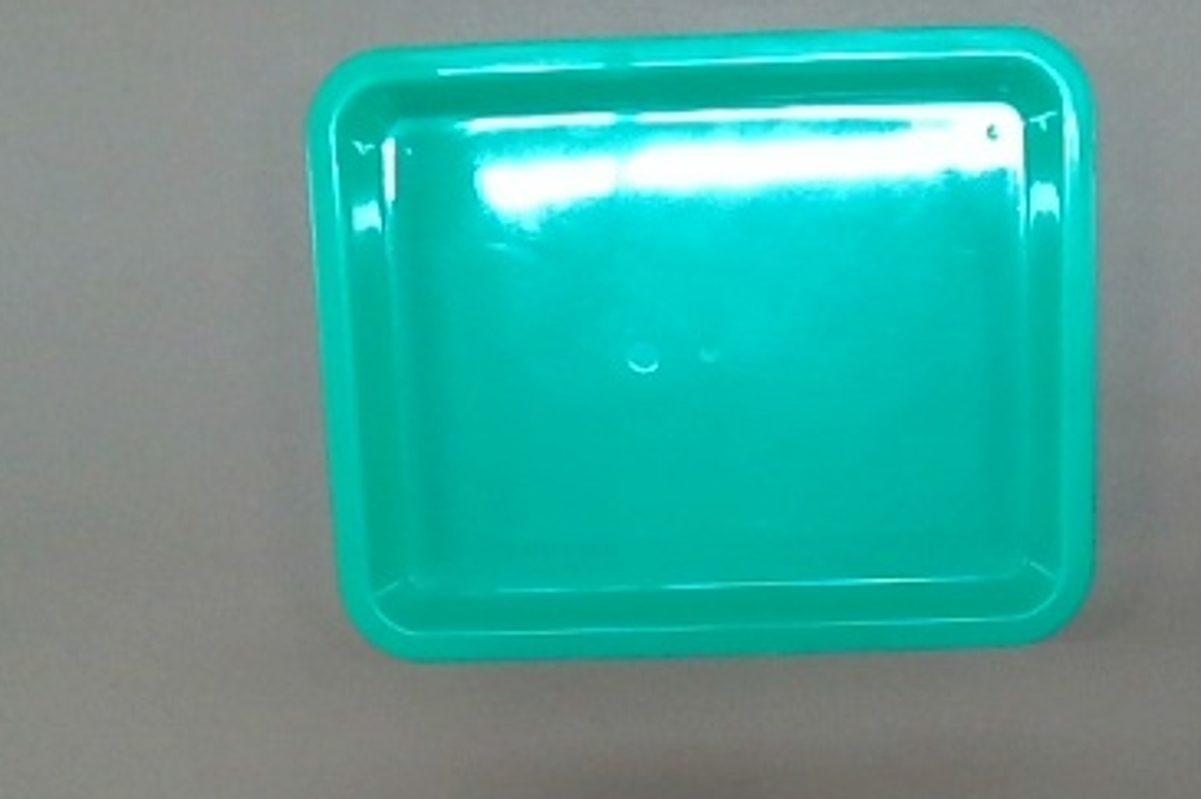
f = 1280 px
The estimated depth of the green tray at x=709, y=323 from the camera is 57.3 cm.
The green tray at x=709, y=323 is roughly 32.9 cm across.
